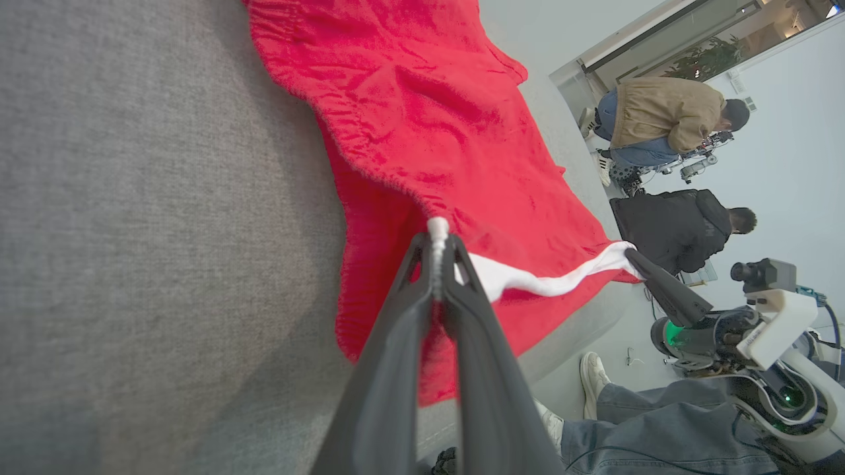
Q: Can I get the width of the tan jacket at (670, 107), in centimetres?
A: Somewhere near 30.7cm.
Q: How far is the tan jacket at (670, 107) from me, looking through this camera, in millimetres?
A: Looks like 1643mm.
